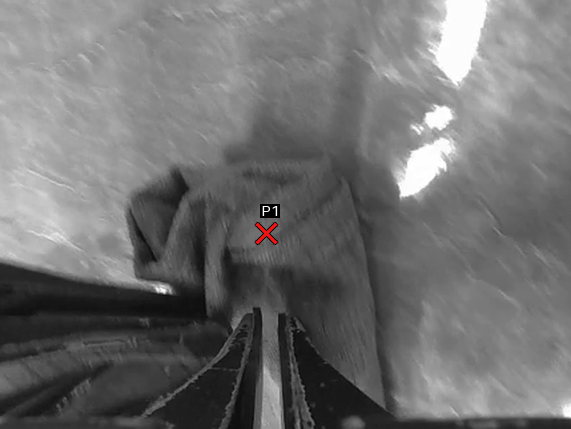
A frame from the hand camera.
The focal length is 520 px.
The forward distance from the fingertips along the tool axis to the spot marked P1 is 1 centimetre.
